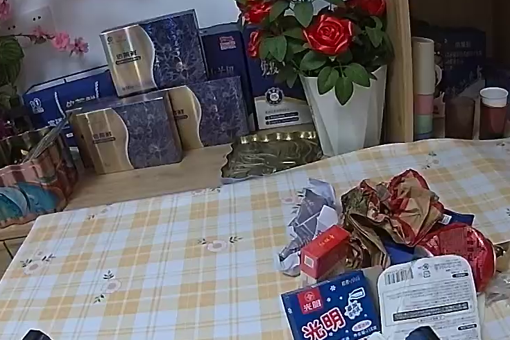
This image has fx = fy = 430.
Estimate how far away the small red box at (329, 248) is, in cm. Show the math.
Physical size ≈ 6.7 cm
Edge pixels: (302, 273), (347, 232)
Size in the image = √((347 − 302)² + (273 − 232)²) = 61 px
Distance from the camera = focal length × physical size ÷ size in the image = 430 × 6.7 ÷ 61 = 47.2 cm
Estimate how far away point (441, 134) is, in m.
0.87
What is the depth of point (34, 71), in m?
1.09
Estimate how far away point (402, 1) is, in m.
0.63
